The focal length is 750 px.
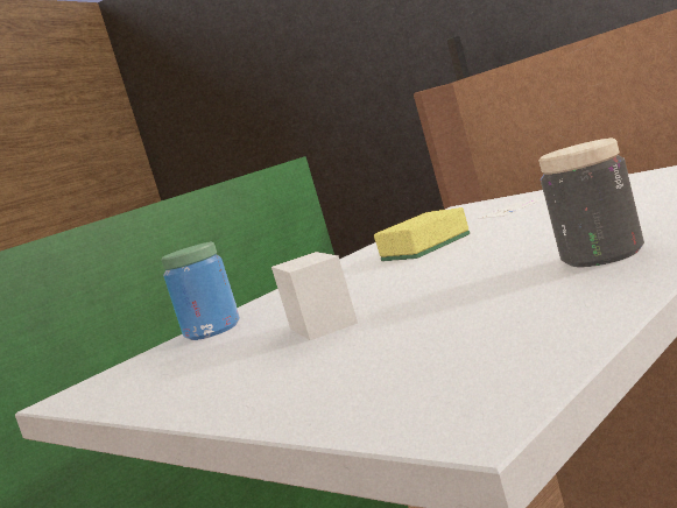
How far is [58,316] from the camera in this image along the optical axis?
1.14 meters

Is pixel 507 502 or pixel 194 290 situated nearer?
pixel 507 502

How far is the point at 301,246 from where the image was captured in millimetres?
1535

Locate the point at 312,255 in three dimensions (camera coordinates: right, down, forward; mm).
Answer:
(-26, 2, 765)

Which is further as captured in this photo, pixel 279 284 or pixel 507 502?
pixel 279 284

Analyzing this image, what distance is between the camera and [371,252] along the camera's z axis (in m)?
1.12

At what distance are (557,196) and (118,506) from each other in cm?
86.6

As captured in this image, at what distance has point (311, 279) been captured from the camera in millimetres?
707

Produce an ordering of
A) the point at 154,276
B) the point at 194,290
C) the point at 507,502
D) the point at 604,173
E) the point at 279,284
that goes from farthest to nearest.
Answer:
1. the point at 154,276
2. the point at 194,290
3. the point at 279,284
4. the point at 604,173
5. the point at 507,502

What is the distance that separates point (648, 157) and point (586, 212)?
65.9 cm

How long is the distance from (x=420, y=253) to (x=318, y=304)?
0.948 ft

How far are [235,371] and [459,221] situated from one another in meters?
0.45

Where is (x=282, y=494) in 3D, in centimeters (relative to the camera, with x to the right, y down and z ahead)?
(-10.7, 46.1, 142.7)

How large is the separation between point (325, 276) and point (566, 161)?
0.788 feet

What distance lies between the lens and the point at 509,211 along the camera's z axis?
1120 millimetres

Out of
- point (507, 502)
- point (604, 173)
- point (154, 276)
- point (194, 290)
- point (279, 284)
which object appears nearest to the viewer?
point (507, 502)

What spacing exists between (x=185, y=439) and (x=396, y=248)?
0.50 metres

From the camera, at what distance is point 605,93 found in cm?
126.6

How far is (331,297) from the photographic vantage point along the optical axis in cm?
71.4

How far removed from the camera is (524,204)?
1.14 m

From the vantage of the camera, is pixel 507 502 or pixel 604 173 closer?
pixel 507 502

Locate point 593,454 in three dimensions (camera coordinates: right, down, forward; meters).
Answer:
(0.495, 0.391, 1.487)

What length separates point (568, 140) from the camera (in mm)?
1330
